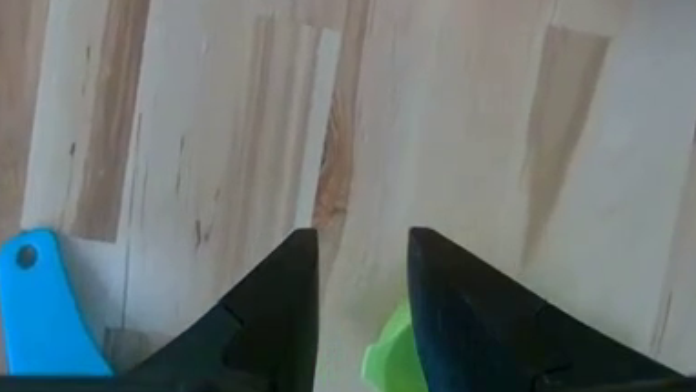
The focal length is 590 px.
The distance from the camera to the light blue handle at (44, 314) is 25.3cm.
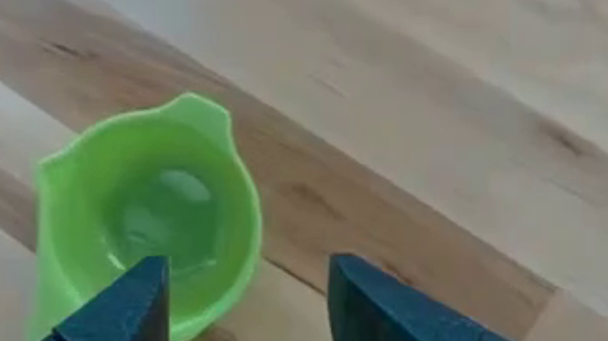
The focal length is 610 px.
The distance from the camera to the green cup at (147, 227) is 20.4cm.
